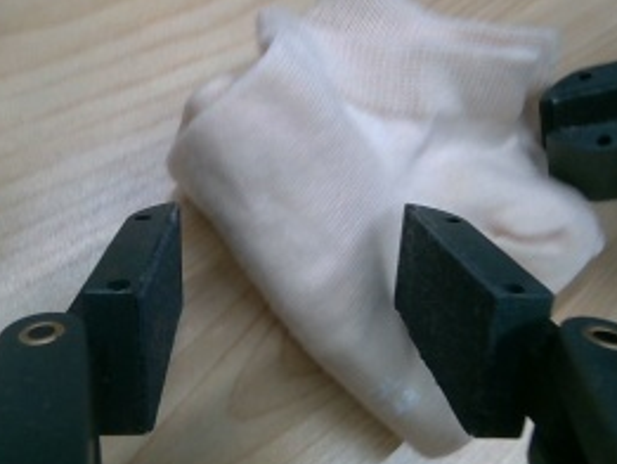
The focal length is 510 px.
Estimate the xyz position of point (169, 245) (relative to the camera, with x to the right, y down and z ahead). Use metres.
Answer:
(-0.023, 0.002, 0.083)

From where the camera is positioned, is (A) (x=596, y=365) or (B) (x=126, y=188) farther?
(B) (x=126, y=188)

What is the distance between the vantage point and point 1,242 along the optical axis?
0.102m

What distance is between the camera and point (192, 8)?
0.497 ft

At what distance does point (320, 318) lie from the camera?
93 millimetres

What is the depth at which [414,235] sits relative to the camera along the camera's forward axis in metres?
0.091

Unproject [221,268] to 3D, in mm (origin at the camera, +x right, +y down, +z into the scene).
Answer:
(-21, 9, 119)

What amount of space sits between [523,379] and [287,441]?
5.4 cm

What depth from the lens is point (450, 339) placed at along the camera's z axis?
0.080m

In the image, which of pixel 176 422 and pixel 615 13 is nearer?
pixel 176 422

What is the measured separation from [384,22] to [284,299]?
0.199 feet

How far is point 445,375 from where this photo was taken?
82 mm

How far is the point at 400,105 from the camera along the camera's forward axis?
4.16 inches

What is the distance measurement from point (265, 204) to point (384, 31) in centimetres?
4.5

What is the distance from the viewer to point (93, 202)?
0.114 metres

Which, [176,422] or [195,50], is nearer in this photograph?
[176,422]

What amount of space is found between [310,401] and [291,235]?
0.041m

